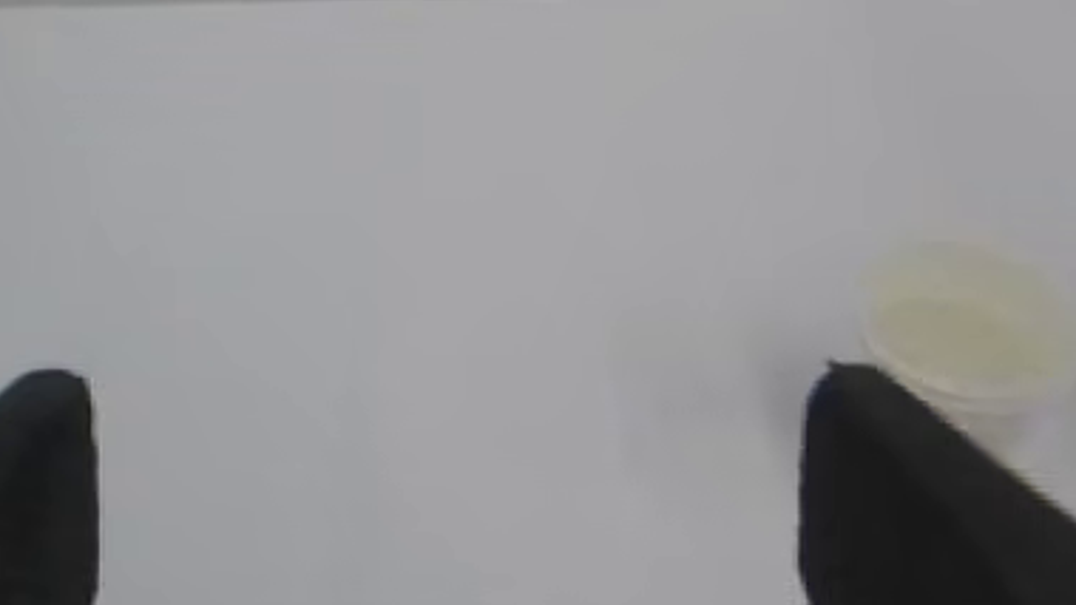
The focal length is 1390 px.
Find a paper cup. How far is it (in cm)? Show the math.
Pixel: (969, 336)
Edges: (886, 265), (1053, 393)
Size in pixels = √((1053 − 886)² + (393 − 265)²) = 210 px
Real size ≈ 6.6 cm
Depth = focal length × real size ÷ size in pixels = 1390 × 6.6 ÷ 210 = 43.7 cm
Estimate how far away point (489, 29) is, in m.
0.734
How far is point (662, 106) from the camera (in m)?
0.677
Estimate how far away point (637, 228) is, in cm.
60.8
